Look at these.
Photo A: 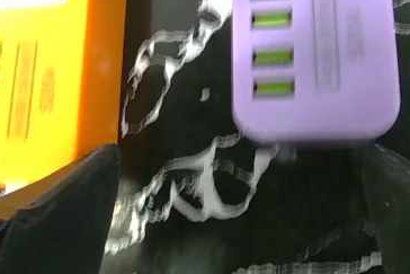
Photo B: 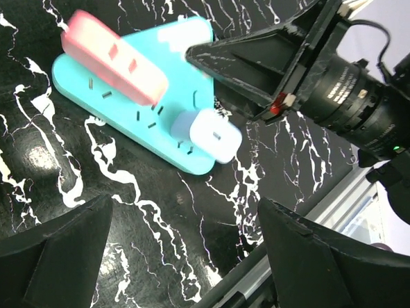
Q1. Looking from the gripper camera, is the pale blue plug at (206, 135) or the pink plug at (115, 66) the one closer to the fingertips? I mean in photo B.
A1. the pale blue plug

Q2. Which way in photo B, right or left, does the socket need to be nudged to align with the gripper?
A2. right

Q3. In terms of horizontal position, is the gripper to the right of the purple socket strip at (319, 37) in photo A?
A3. no

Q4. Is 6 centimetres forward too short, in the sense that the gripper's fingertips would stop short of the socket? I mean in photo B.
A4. yes

